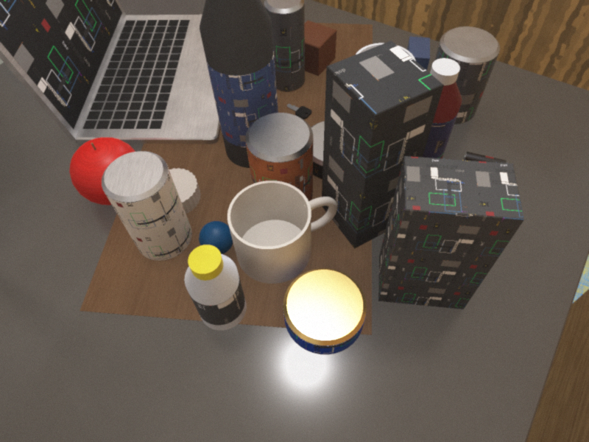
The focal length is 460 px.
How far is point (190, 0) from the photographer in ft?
2.800

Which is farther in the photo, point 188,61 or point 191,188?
point 188,61

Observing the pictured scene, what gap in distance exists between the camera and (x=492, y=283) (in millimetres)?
513

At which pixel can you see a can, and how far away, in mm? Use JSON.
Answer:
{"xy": [288, 42], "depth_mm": 627}

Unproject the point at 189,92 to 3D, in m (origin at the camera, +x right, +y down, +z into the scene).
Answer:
(-0.157, -0.192, 0.689)

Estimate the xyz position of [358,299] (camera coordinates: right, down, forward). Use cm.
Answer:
(6.5, 8.0, 46.8)

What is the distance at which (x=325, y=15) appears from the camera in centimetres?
81.5

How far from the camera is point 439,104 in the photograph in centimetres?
52.2

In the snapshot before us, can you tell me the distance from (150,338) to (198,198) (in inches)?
7.22

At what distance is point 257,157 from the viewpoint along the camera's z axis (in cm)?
48.7

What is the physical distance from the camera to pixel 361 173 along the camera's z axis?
0.438 m

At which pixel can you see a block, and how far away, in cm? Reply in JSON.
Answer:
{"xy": [319, 47], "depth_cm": 67.8}

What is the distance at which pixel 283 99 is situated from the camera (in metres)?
0.693

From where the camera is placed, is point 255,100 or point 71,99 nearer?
point 255,100

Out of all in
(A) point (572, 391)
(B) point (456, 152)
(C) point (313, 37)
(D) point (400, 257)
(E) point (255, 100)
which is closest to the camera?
(D) point (400, 257)

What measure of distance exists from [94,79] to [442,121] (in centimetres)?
51.2

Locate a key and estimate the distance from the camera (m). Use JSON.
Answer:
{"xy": [300, 111], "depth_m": 0.672}

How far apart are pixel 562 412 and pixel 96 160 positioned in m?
0.845

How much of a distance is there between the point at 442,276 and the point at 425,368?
0.097 meters

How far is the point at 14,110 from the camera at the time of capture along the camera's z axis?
696 mm
